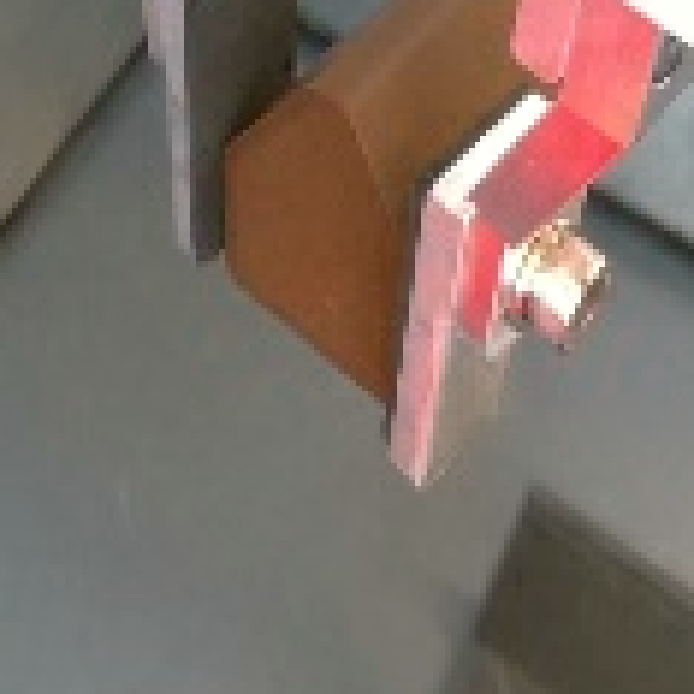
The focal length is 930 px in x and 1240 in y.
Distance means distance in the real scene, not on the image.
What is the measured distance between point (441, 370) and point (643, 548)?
21.8 centimetres

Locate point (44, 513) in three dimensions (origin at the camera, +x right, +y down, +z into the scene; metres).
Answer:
(-0.101, 0.041, 0.300)

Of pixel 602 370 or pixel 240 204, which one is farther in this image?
pixel 602 370

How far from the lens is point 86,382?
1.062 ft

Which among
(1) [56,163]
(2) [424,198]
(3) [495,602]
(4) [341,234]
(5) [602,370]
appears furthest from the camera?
(1) [56,163]

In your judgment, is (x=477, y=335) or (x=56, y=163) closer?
(x=477, y=335)

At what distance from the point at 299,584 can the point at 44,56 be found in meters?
0.184

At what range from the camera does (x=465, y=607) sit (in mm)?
297

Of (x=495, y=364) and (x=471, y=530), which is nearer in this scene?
(x=495, y=364)

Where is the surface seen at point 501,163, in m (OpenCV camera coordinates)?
(0.017, -0.016, 0.111)

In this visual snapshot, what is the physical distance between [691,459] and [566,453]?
43 millimetres

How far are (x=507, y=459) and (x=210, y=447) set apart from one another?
0.102m

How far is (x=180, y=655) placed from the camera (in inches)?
11.08

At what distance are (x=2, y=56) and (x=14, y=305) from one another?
0.231 feet

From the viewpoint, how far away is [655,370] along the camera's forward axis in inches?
13.58

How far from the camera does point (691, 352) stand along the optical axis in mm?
350

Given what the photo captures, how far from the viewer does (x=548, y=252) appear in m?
0.110

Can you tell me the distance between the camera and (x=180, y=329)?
0.337 metres

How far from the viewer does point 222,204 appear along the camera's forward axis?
0.152m

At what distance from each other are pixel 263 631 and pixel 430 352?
0.187 metres

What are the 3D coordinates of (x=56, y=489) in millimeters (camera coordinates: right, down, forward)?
(-98, 36, 304)

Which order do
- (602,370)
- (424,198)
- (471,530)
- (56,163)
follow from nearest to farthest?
1. (424,198)
2. (471,530)
3. (602,370)
4. (56,163)

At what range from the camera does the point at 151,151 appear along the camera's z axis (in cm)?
37.4
